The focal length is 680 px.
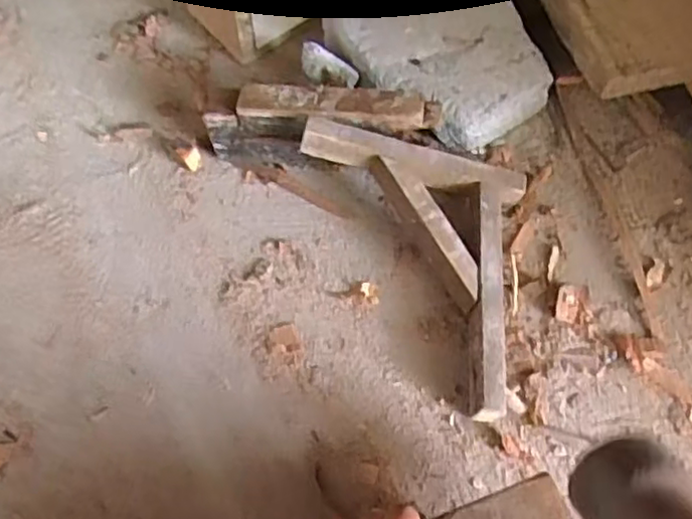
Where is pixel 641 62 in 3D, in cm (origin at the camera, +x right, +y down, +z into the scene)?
(25.4, -17.0, 58.9)

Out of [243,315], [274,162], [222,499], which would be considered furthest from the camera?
[274,162]

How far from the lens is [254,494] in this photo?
0.52 meters

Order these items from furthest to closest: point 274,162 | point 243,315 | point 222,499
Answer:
1. point 274,162
2. point 243,315
3. point 222,499

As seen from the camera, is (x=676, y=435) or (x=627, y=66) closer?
(x=676, y=435)

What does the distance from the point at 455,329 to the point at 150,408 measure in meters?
0.26

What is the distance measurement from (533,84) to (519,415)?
0.30 metres

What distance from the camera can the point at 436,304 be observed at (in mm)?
583

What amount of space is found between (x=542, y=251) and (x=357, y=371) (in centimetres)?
19.6

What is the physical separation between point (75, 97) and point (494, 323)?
1.571ft

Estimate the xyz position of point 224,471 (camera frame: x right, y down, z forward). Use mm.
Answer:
(-93, 163, 526)

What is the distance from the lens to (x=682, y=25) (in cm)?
62.0

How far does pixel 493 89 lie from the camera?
61.8 centimetres

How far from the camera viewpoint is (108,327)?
1.912 ft

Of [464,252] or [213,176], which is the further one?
[213,176]

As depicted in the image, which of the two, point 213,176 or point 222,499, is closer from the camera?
point 222,499

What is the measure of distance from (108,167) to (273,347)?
0.824 feet

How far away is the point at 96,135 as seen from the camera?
26.68 inches

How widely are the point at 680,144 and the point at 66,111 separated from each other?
1.981 feet

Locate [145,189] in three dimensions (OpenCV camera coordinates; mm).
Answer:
(-191, -67, 650)

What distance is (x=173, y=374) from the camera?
56.5cm

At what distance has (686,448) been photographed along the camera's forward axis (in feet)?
1.71

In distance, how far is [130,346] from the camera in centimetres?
57.5
